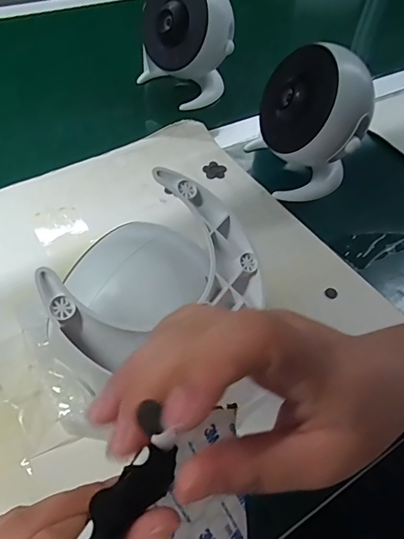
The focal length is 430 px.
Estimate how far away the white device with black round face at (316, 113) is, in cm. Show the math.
Endpoints: (346, 48), (275, 198)
Physical span ≈ 17.1 cm
Span in pixels = √((346 - 275)² + (198 - 48)²) = 166 px
Depth = focal length × physical span / span in pixels = 430 × 17.1 / 166 = 44.3 cm
